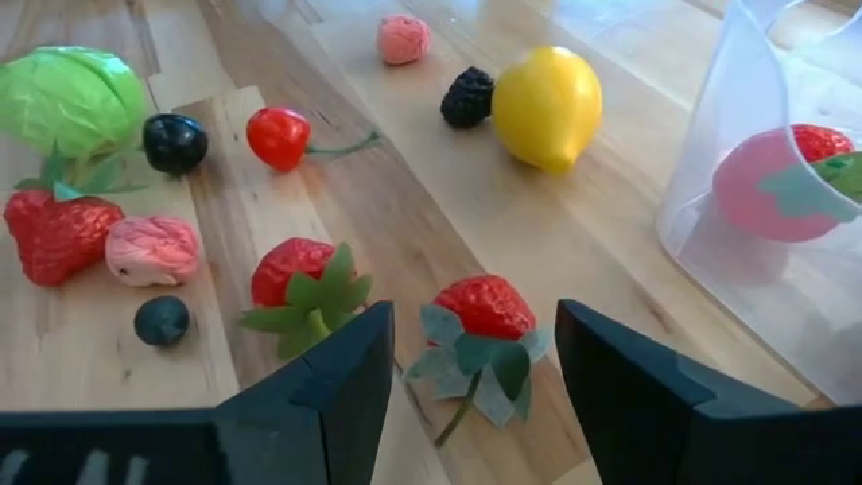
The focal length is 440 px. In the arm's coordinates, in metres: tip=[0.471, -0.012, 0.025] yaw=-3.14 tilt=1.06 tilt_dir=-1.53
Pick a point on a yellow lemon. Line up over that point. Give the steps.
Yellow lemon: pixel (546, 101)
Spot straight below the gripper: (481, 326)
Error right in the picture ≈ 0.028 m
Error up in the picture ≈ 0.087 m
Picture right, in the arm's axes = (cos(yaw), sin(yaw)) = (cos(-3.14), sin(-3.14)) = (-1.000, -0.002)
Picture up, in the arm's axes = (-sin(yaw), cos(yaw)) = (0.002, -1.000)
Move = error right × picture right + error up × picture up = 0.028 × (-1.000, -0.002) + 0.087 × (0.002, -1.000) = (-0.028, -0.087) m
New position = tip + move = (0.471, -0.012) + (-0.028, -0.087) = (0.443, -0.099) m
Distance to move = √((-0.028)² + (-0.087)²) = 0.091 m
Lined up already (within 0.02 m)? 0.091 ≥ 0.02, so no
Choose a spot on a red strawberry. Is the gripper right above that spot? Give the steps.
Red strawberry: pixel (58, 229)
Spot straight below the gripper: (481, 326)
Error right in the picture ≈ -0.137 m
Error up in the picture ≈ 0.038 m
Picture right, in the arm's axes = (cos(yaw), sin(yaw)) = (cos(-3.14), sin(-3.14)) = (-1.000, -0.002)
Picture up, in the arm's axes = (-sin(yaw), cos(yaw)) = (0.002, -1.000)
Move = error right × picture right + error up × picture up = -0.137 × (-1.000, -0.002) + 0.038 × (0.002, -1.000) = (0.137, -0.038) m
New position = tip + move = (0.471, -0.012) + (0.137, -0.038) = (0.608, -0.050) m
Distance to move = √(0.137² + (-0.038)²) = 0.142 m
Lined up (within 0.02 m)? 0.142 ≥ 0.02, so no
